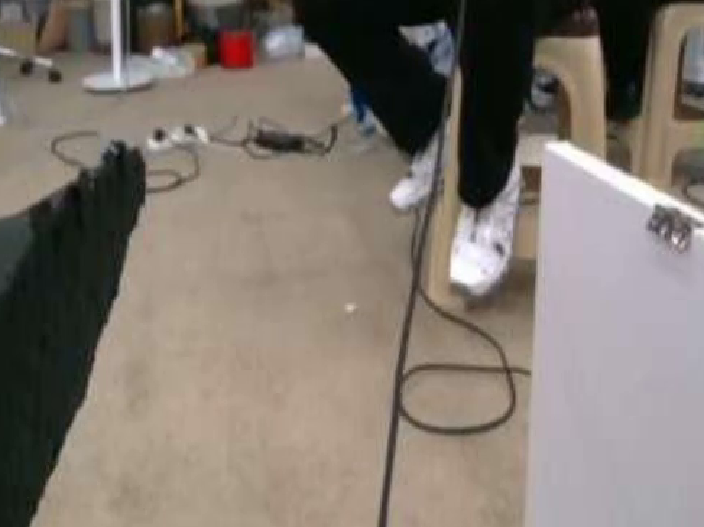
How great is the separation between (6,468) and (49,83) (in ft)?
12.962

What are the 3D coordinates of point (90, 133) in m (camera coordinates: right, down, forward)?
(-1.007, -0.380, 2.733)

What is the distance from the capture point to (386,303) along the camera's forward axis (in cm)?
150.7

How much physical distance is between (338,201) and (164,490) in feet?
3.629

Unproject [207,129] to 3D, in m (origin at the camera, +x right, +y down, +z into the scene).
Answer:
(-0.566, -0.400, 2.779)

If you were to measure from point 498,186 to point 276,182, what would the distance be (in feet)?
3.370

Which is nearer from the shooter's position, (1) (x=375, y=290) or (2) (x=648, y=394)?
(2) (x=648, y=394)

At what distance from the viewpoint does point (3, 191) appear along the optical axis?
2.180m

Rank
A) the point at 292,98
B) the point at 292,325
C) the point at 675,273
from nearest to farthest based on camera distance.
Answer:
the point at 675,273 → the point at 292,325 → the point at 292,98

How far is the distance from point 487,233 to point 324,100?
6.263ft

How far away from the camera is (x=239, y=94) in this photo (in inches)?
129.26

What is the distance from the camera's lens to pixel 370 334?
4.606 feet

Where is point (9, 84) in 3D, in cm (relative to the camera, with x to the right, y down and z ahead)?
(-172.3, -68.2, 356.0)

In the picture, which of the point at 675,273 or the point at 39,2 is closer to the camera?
the point at 675,273

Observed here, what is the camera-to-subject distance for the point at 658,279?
569 mm

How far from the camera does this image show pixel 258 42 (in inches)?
165.96

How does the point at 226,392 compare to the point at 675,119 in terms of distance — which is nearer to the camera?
the point at 226,392

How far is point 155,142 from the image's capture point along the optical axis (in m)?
2.527

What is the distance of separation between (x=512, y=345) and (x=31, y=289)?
130.6 cm

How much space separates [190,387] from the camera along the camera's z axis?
1265 mm

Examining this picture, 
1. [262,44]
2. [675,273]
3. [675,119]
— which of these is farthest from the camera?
[262,44]

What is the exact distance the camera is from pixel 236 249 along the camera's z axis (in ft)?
5.790

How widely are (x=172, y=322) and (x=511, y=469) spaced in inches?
28.77
